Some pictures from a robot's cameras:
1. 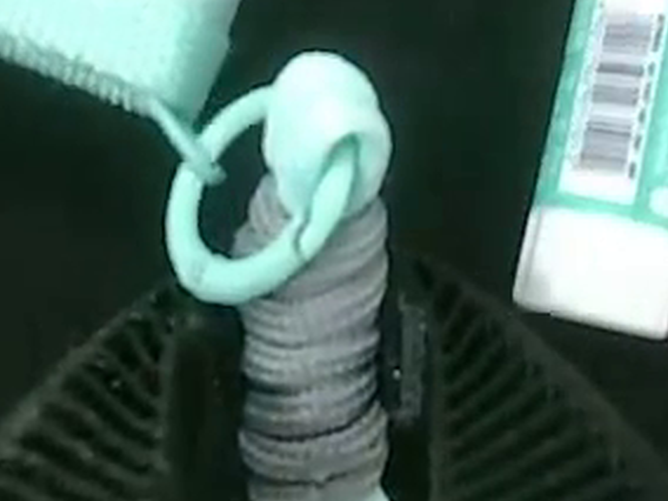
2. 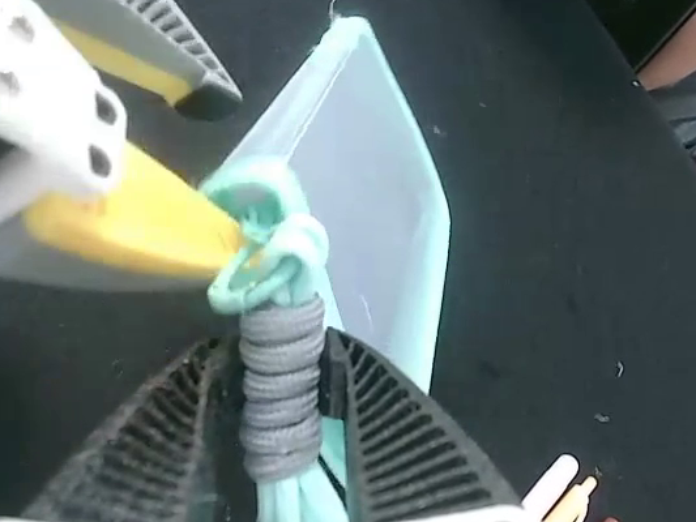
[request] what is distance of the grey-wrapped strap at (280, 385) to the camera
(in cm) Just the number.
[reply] 12.1
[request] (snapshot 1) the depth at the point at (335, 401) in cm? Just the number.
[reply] 12.5
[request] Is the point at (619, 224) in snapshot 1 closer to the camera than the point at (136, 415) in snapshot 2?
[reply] No.
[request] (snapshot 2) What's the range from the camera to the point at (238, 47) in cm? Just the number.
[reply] 32.2
